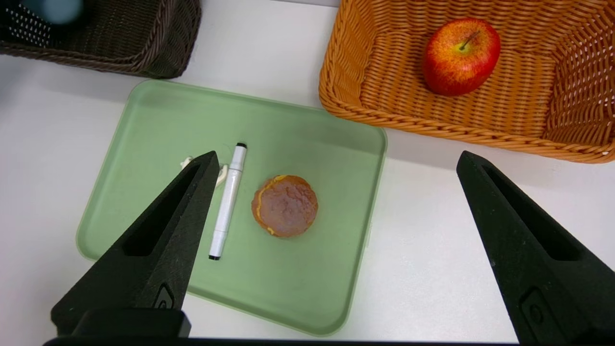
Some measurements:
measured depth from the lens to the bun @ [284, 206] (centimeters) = 34.4
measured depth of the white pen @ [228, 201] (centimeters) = 40.2
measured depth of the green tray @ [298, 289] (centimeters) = 37.6
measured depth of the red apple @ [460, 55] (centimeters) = 32.7
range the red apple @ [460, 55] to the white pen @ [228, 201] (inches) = 12.5
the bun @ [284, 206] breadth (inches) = 2.9
